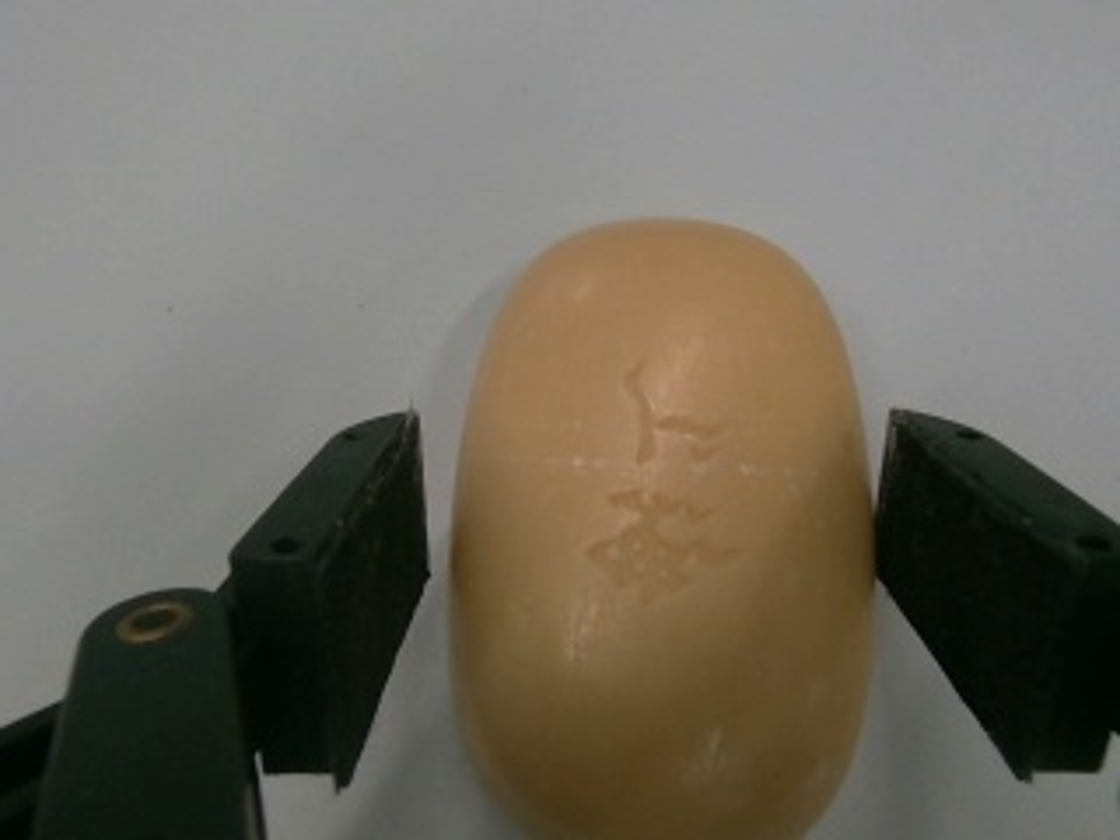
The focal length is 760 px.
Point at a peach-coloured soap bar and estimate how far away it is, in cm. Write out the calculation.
Position in the image: (663, 551)
Opposite edges: (456, 530), (869, 530)
Span in the image = 869 - 456 = 413 px
True span ≈ 4.9 cm
Distance = focal length · true span / span in the image = 760 · 4.9 / 413 = 9.0 cm
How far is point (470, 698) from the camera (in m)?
0.084
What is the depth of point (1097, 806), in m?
0.102
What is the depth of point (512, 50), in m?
0.155
